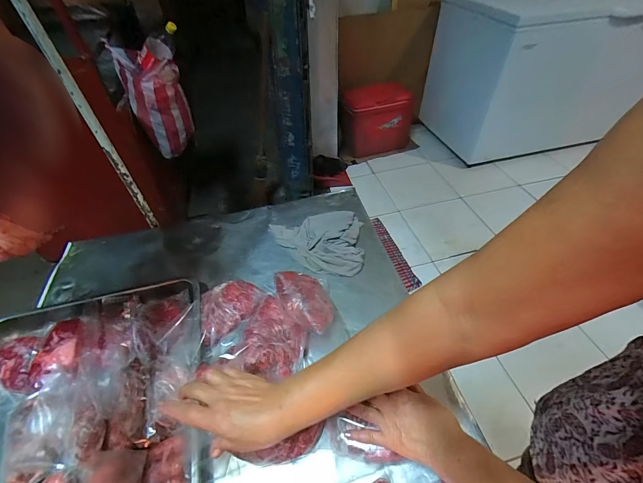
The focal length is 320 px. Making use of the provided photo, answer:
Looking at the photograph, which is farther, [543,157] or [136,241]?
[543,157]

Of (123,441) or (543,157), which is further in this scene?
(543,157)

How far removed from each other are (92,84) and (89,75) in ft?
0.107

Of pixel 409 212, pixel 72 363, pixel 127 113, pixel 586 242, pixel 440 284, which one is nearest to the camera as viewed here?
pixel 586 242

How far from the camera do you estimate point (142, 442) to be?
0.443 meters

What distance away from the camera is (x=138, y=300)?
0.624m

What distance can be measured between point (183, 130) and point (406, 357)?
133.1cm

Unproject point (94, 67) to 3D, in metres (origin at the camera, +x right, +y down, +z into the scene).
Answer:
(-0.732, -0.563, 1.018)

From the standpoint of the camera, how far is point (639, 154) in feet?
0.638

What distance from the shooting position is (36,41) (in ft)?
1.752

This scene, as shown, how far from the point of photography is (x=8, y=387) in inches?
20.71

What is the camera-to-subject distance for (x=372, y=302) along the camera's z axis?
65.4cm

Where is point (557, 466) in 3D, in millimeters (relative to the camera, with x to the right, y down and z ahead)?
(312, 298, 418)

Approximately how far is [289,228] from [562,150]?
199.3 centimetres

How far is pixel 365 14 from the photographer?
75.74 inches

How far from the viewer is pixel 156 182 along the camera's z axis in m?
1.369

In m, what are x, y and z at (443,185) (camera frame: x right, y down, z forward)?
(0.721, -0.328, 1.859)

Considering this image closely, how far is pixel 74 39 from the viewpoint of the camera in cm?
96.4

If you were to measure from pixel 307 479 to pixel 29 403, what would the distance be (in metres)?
0.449

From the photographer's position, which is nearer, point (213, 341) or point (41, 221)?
point (213, 341)

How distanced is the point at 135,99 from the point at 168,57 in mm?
199

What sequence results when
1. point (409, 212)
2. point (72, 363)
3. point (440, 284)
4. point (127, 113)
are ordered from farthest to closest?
point (409, 212), point (127, 113), point (72, 363), point (440, 284)

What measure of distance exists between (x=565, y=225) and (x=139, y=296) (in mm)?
681
